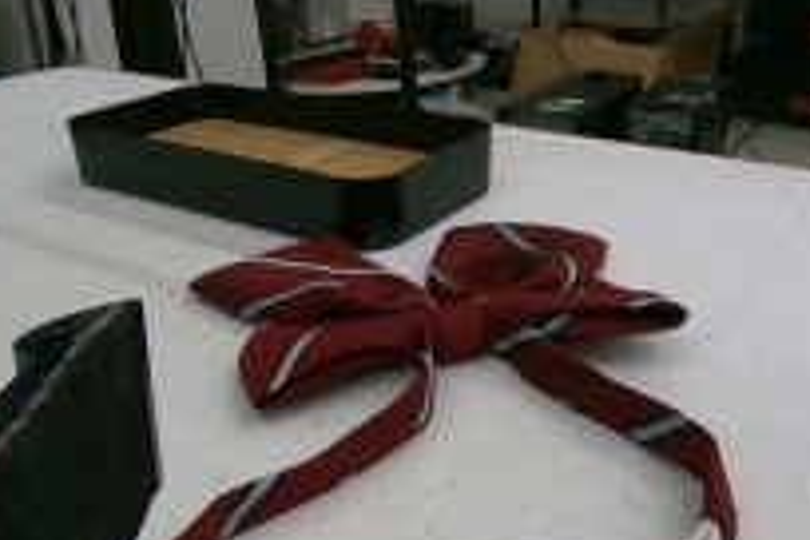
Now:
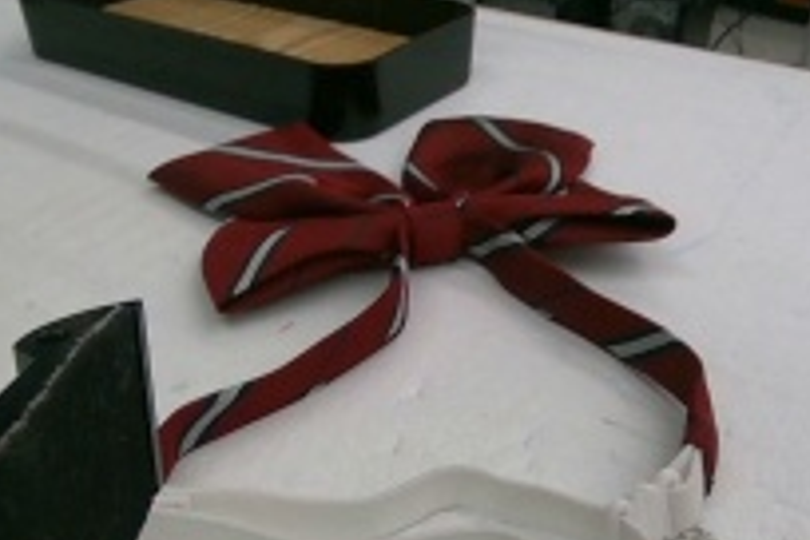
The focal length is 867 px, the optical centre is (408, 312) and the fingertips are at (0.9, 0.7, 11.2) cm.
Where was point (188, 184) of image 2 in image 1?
[225, 293]
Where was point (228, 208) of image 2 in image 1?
[261, 314]
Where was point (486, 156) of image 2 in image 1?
[505, 259]
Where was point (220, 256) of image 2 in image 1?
[255, 357]
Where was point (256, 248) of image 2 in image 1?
[288, 349]
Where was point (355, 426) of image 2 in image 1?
[386, 512]
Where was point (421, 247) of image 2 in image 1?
[445, 343]
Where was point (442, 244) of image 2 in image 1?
[465, 340]
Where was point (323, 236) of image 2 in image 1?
[352, 335]
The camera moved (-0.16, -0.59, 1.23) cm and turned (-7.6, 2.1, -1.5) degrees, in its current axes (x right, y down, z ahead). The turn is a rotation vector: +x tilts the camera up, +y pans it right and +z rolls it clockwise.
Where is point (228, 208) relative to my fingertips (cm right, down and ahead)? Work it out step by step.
Match in image 1: (261, 314)
Lens distortion: small
With the camera's turn undone = (261, 314) rotated by (7.6, -2.1, 1.5) degrees = (228, 194)
Parallax in y = 194 − 208 = -14 px
Pixels from centre = 194 − 312 = -118 px
Depth = (focal length × move down − pixels from centre × move ahead) / parallax = (867 × (-0.59) − (-118) × 1.23) / (-14) = (-511.53 − (-145.14)) / (-14) = -366.39 / (-14) = 26.2 cm
Right of the camera = (x − centre x) × depth / focal length = (228 − 408) × 26.2 / 867 = -5.4 cm
Down from the camera = (y − centre y) × depth / focal length = (208 − 312) × 26.2 / 867 = -3.1 cm
From the fingertips = (right, down, depth) − fingertips = (-5.4, -3.1, 26.2) − (0.9, 0.7, 11.2) = (-6.3, -3.8, 15.0) cm
Would closing now pinch that exact spot? no
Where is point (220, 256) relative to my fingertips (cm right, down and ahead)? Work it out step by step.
Match in image 1: (255, 357)
Lens distortion: small, but there's too little parallax to triangulate reliably
Estimated depth ≈ 23.3 cm
Right of the camera = (x − centre x) × depth / focal length = (220 − 408) × 23.3 / 867 = -5.1 cm
Down from the camera = (y − centre y) × depth / focal length = (256 − 312) × 23.3 / 867 = -1.5 cm
From the fingertips = (right, down, depth) − fingertips = (-5.1, -1.5, 23.3) − (0.9, 0.7, 11.2) = (-6.0, -2.2, 12.1) cm
Would closing now pinch that exact spot? no
